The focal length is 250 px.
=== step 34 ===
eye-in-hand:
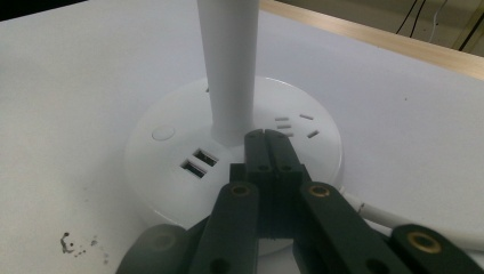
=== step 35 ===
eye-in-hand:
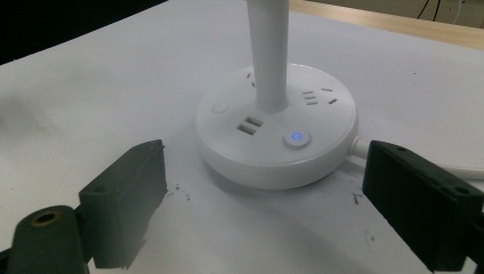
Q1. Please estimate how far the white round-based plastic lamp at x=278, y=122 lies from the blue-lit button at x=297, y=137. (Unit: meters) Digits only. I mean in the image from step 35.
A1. 0.019

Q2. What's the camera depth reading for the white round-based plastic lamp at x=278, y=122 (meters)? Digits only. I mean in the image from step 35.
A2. 0.162

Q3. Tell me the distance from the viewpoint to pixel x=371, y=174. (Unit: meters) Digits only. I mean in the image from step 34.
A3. 0.149

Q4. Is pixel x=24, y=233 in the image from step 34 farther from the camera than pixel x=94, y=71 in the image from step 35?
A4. no

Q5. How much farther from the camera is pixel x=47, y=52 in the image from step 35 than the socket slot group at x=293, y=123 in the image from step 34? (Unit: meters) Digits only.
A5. 0.236

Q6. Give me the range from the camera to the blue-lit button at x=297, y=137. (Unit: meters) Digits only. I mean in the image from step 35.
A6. 0.149

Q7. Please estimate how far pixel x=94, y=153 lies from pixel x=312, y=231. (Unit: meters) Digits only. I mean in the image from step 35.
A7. 0.180

